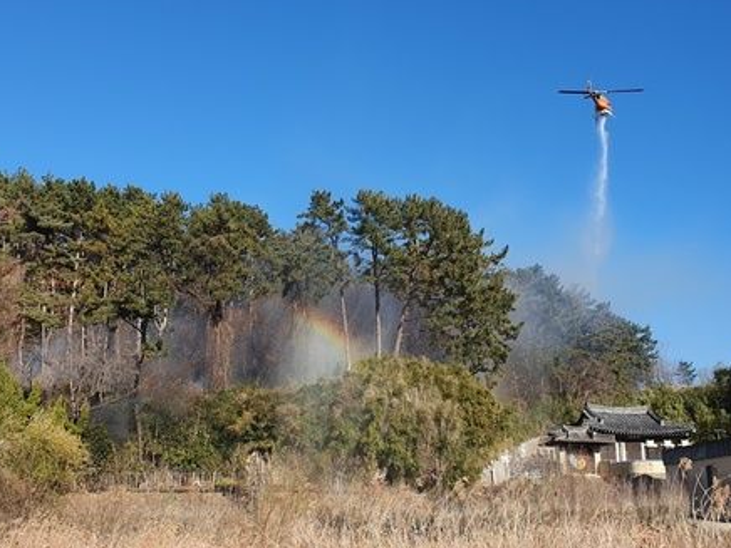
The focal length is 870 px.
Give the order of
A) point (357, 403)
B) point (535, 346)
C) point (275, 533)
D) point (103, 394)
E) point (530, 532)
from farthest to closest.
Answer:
1. point (535, 346)
2. point (103, 394)
3. point (357, 403)
4. point (275, 533)
5. point (530, 532)

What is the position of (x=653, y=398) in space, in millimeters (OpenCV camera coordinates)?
(18556, 8009, 55481)

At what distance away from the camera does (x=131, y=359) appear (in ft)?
135

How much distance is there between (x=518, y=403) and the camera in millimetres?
52704

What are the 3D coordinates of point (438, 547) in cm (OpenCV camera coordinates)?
(76, 284, 894)

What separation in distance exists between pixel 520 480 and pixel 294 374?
28.0 meters

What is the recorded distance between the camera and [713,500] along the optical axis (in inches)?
345

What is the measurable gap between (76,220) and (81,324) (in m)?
4.89

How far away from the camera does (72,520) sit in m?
14.5

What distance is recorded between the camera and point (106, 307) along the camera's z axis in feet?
130

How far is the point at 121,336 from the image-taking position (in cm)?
4473

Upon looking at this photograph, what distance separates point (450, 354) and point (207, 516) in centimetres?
3285

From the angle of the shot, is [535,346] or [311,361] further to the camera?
[535,346]

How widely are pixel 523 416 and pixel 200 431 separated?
925 inches

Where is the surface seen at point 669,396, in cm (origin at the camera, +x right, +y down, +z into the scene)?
(1950, 784, 5505)

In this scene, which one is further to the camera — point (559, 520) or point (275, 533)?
point (275, 533)

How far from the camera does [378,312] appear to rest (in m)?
47.6

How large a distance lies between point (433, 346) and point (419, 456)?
24081mm

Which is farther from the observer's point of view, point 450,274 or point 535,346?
point 535,346

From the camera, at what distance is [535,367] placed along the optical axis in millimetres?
62685

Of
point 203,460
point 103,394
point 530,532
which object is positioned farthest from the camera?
point 103,394

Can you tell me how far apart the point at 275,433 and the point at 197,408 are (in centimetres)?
819

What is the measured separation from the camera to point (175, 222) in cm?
4420
